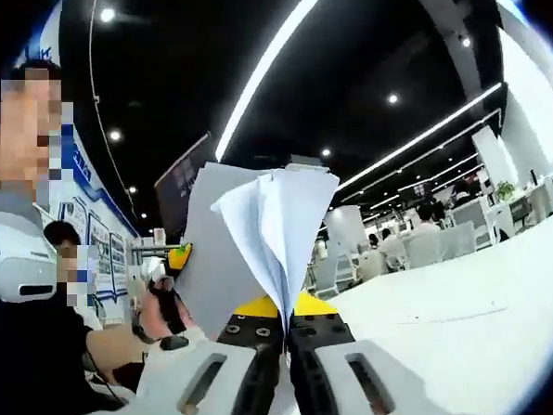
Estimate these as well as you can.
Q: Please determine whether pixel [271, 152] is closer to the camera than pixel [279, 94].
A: Nope.
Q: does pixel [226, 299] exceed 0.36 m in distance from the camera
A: Nope.
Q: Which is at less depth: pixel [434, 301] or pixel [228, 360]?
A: Pixel [228, 360].
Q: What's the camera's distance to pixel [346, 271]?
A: 3.19 m.
